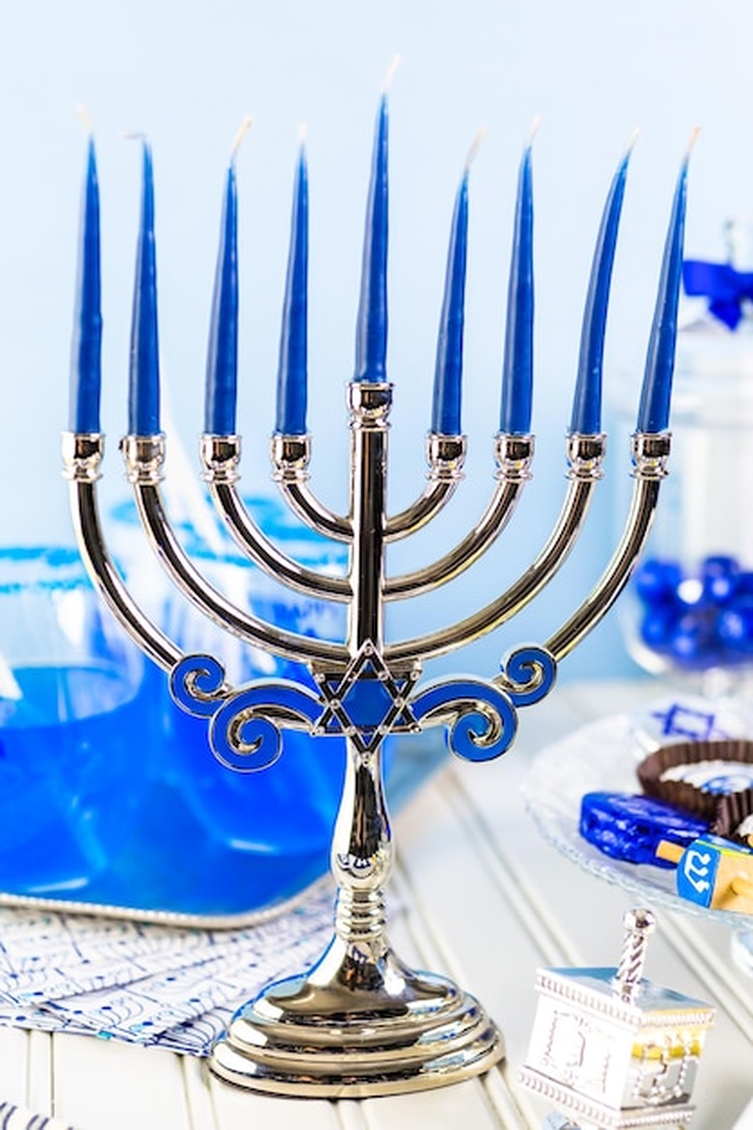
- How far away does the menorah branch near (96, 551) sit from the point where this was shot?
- 81.5 centimetres
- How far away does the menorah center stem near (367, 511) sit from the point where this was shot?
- 82.4 centimetres
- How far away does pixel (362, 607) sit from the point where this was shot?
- 83.5 centimetres
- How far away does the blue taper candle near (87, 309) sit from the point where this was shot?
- 78.6 centimetres
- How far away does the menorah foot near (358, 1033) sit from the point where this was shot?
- 84.0 centimetres
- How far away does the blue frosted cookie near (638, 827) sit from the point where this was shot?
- 92.7 centimetres
